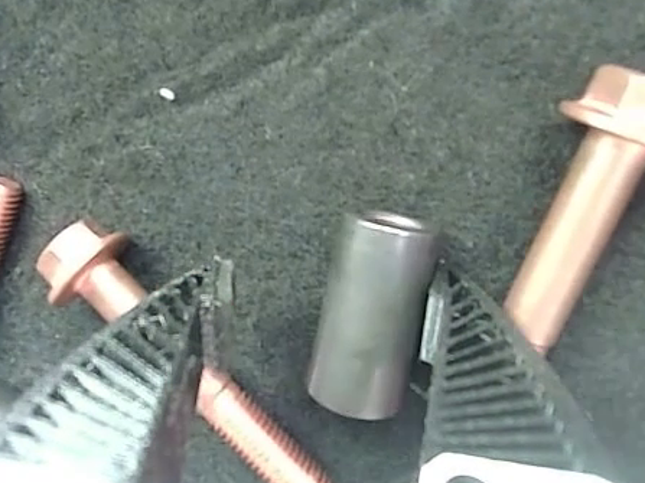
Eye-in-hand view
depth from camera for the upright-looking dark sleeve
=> Around 11.8 centimeters
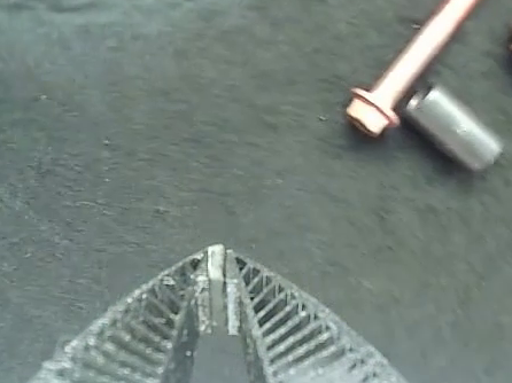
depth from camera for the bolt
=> Around 18.2 centimeters
